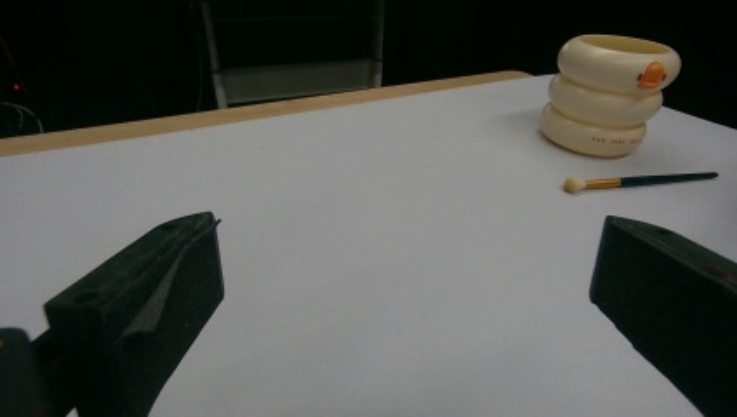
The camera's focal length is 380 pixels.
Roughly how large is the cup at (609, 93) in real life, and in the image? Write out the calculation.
Real size ≈ 13.0 cm
Endpoints: (591, 154), (626, 36)
Size in the image = √((626 - 591)² + (154 - 36)²) = 123 px
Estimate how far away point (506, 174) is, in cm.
34.8
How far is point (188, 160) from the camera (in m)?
0.34
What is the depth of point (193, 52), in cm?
154.5
